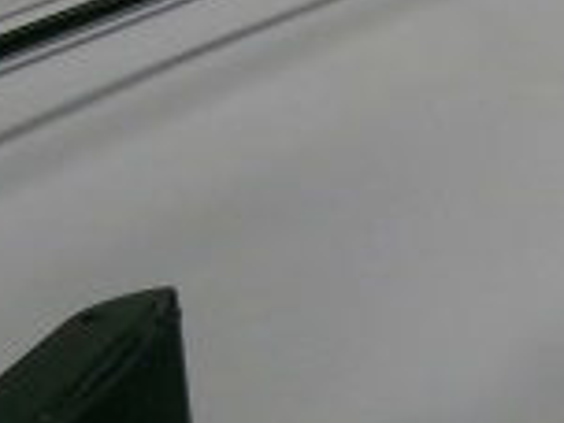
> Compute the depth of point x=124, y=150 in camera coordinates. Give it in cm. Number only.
18.8
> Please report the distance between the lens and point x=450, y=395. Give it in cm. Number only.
14.4
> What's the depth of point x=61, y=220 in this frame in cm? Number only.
17.6
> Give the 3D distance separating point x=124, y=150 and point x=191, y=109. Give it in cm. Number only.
1.9
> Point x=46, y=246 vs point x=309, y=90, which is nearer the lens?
point x=46, y=246
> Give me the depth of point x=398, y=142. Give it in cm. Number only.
18.6
